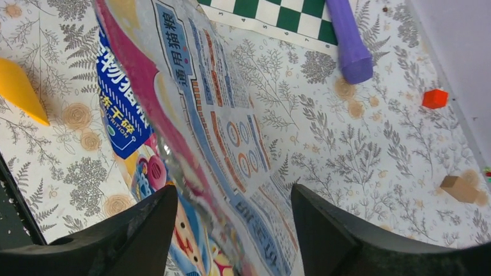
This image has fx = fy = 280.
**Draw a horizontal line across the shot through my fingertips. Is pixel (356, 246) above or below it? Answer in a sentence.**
Pixel (356, 246) appears below the fingertips in the shot.

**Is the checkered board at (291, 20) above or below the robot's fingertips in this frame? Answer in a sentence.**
In the frame, the checkered board at (291, 20) is above the robot's fingertips.

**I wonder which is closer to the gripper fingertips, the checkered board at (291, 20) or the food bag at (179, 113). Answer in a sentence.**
Closer one's the food bag.

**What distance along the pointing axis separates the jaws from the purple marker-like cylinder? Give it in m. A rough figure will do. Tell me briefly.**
0.32 meters ahead.

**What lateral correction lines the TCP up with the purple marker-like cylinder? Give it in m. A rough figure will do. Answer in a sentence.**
It comes to 0.19 meters to the right.

